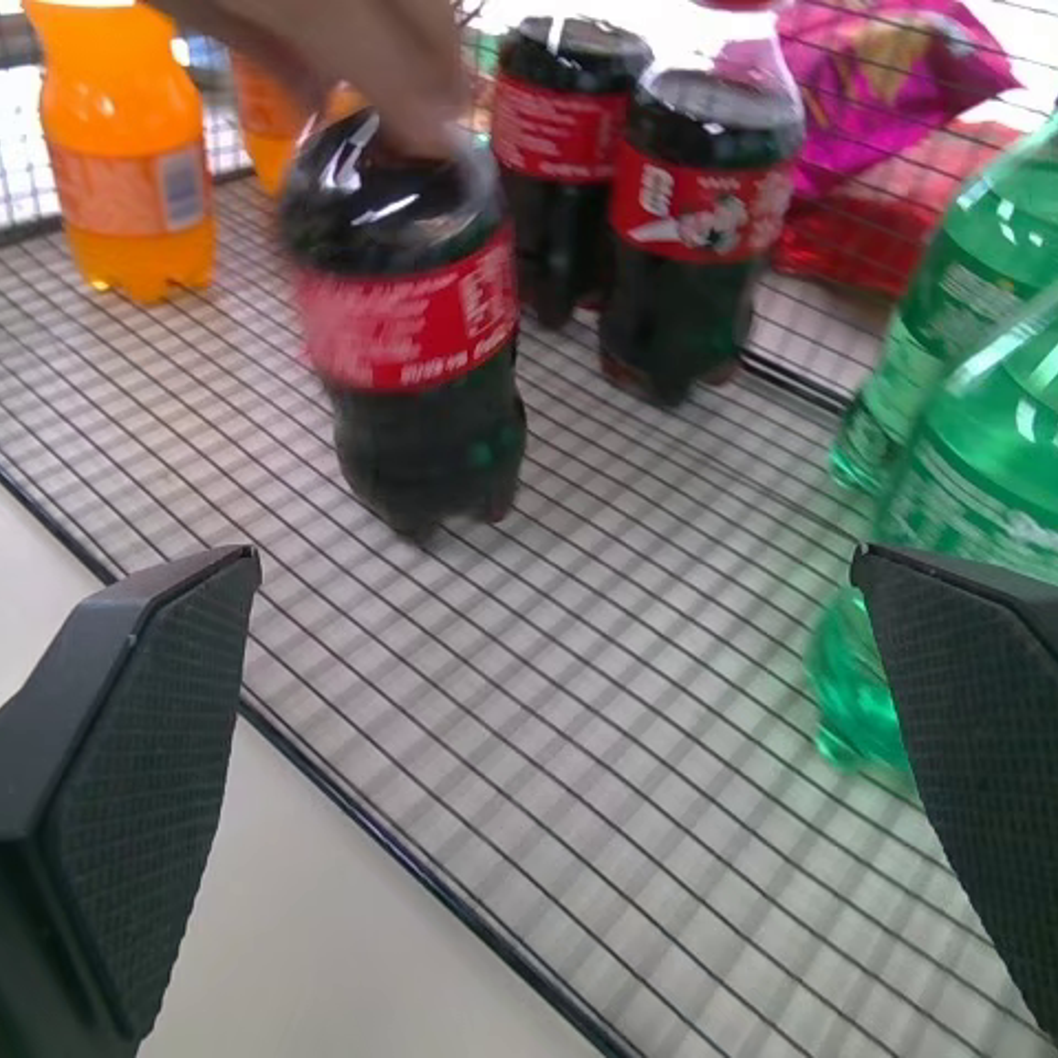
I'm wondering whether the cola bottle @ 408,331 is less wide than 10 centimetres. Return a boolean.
true
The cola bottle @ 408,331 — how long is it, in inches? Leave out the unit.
5
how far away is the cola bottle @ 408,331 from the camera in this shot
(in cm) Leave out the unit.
23
